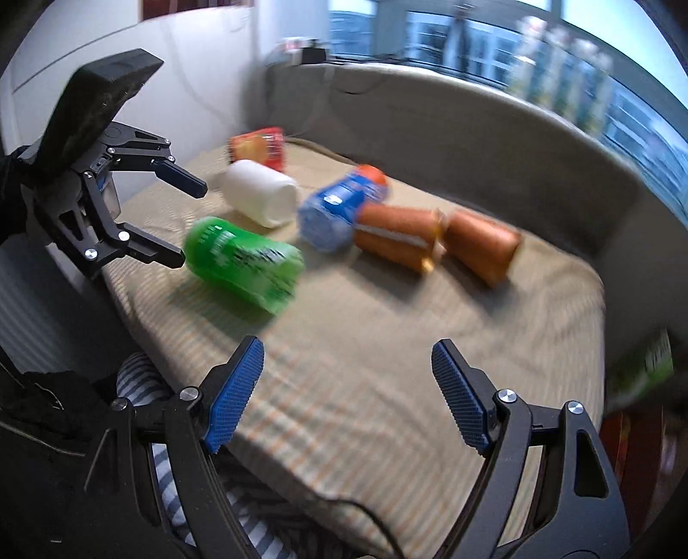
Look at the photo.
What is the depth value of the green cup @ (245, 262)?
About 21.2 centimeters.
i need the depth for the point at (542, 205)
The point at (542, 205) sits about 34.8 centimeters away.
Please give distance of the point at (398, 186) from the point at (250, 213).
Somewhere around 24.9 centimeters.
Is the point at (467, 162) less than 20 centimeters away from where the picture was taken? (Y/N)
N
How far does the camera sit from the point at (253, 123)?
It's about 64.3 centimeters away.
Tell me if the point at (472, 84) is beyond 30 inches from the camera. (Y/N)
N
